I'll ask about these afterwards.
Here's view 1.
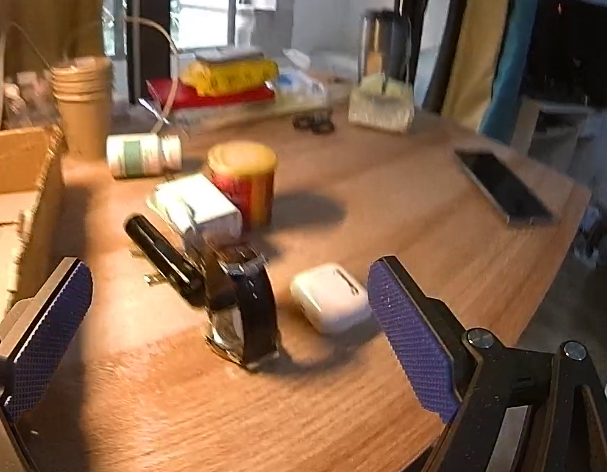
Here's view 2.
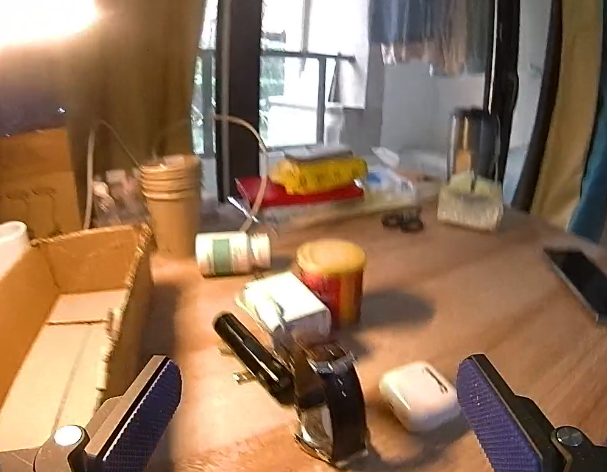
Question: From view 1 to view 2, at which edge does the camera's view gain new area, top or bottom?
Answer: top

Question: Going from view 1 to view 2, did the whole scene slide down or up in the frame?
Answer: down

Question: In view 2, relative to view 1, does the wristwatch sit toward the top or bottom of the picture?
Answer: bottom

